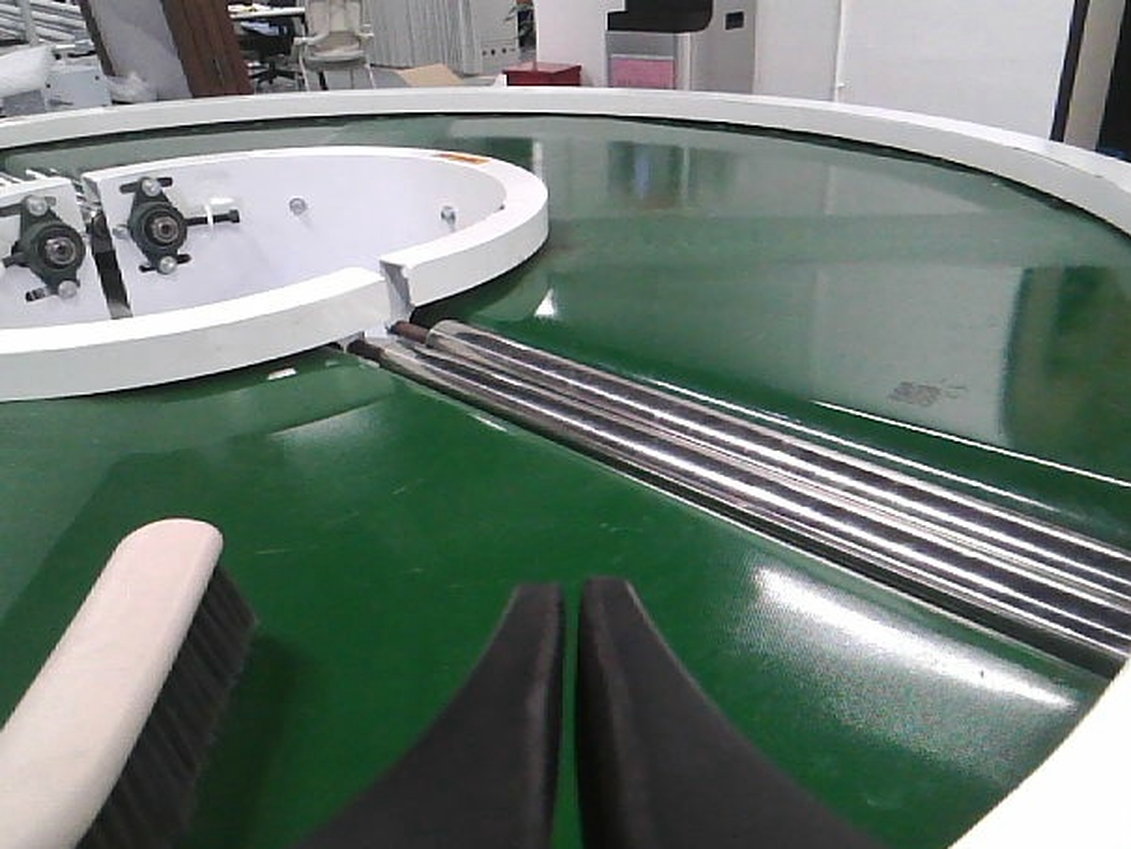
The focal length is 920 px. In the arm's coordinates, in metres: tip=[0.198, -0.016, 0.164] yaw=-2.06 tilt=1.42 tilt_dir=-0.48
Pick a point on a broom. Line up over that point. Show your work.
Broom: at (81, 709)
Where the gripper would land: below the picture
Gap right in the picture ≈ -0.134 m
Gap up in the picture ≈ 0.092 m
Picture right, in the arm's axes = (cos(yaw), sin(yaw)) = (cos(-2.06), sin(-2.06)) = (-0.470, -0.883)
Picture up, in the arm's axes = (-sin(yaw), cos(yaw)) = (0.883, -0.470)
Move = gap right * picture right + gap up * picture up = -0.134 * (-0.470, -0.883) + 0.092 * (0.883, -0.470) = (0.144, 0.075) m
Goal = tip + move = (0.198, -0.016) + (0.144, 0.075) = (0.342, 0.059) m
Distance to move = sqrt(0.144^2 + 0.075^2) = 0.162 m
Lined up before the move (within 0.02 m)? 0.162 >= 0.02, so no
